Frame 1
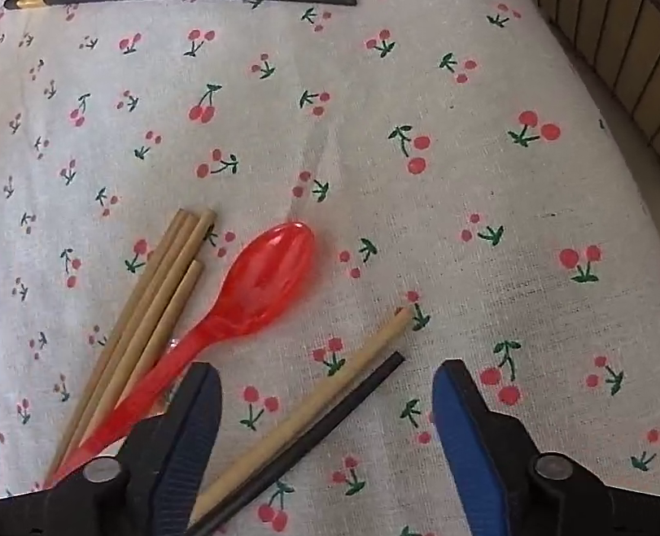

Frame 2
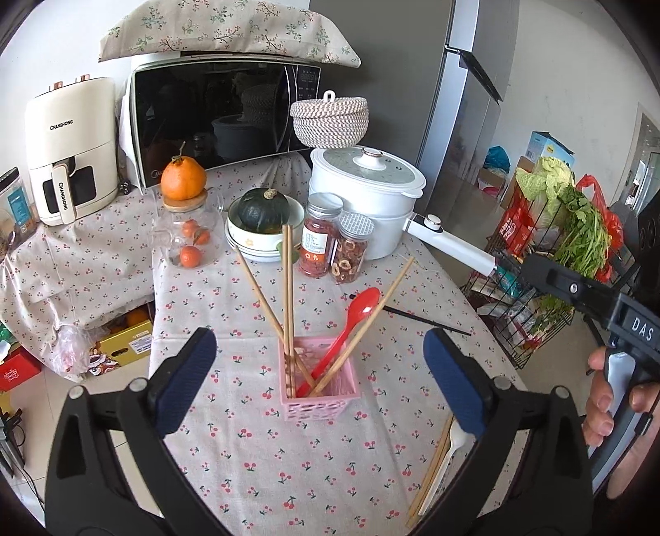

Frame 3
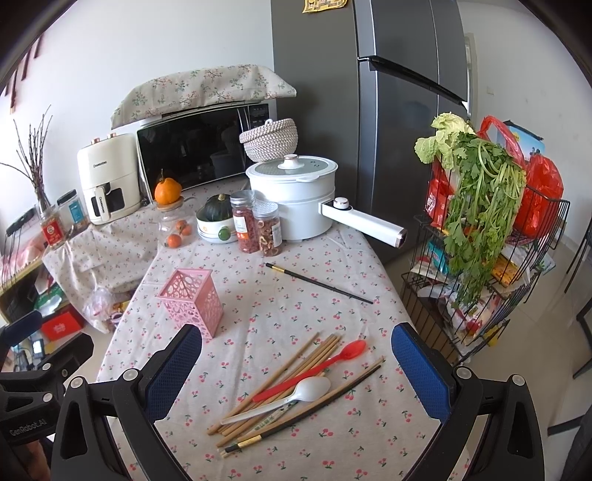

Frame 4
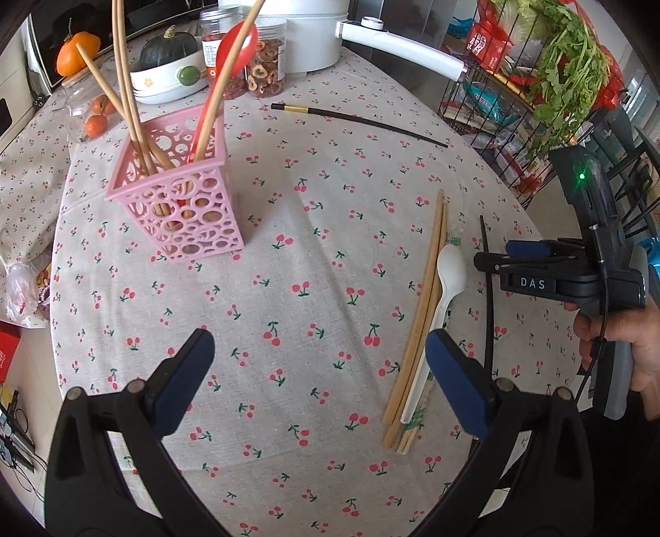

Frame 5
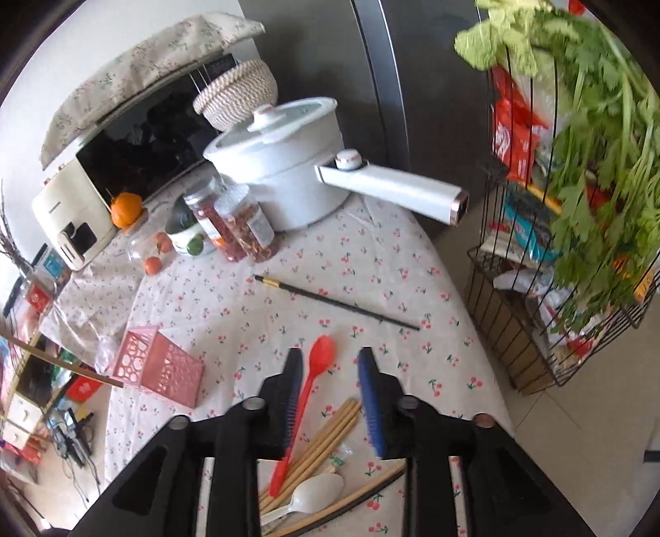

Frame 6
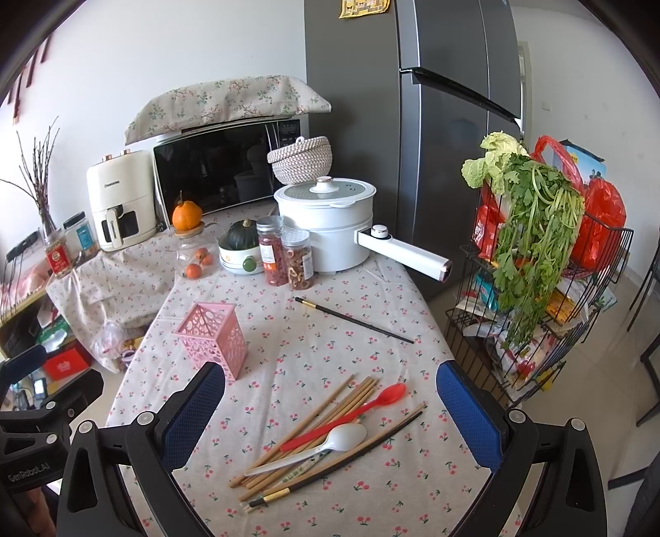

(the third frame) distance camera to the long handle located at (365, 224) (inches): 18
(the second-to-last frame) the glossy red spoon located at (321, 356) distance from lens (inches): 11
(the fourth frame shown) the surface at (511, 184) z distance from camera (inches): 15
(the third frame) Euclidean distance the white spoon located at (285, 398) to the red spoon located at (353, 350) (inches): 5
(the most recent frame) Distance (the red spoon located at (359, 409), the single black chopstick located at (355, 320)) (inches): 7
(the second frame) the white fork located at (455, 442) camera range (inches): 9
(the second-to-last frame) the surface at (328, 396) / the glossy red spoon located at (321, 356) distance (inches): 2
